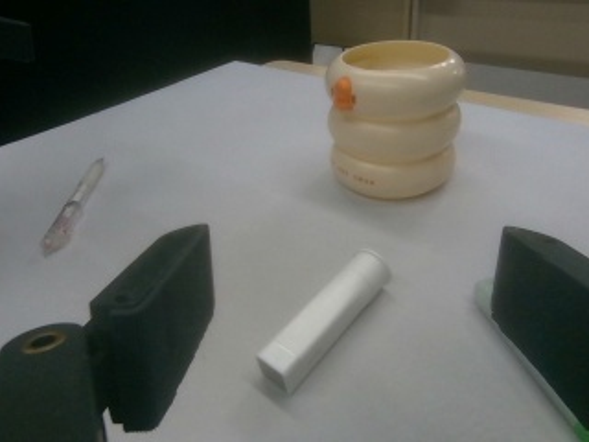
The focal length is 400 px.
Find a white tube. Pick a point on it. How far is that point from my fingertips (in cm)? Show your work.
Where the fingertips would meet: at (347, 252), depth ≈ 11.2 cm
White tube: at (324, 321), depth ≈ 20.1 cm
Forward = object depth - fingertip depth = 20.1 - 11.2 = 8.9 cm
Right of the fingertips ≈ -0.4 cm
Down from the fingertips ≈ 4.1 cm
Straight-line distance = √(forward² + right² + down²) = √(8.9² + (-0.4)² + 4.1²) = 9.8 cm
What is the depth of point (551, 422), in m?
0.173
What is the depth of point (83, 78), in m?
0.787
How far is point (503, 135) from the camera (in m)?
0.389
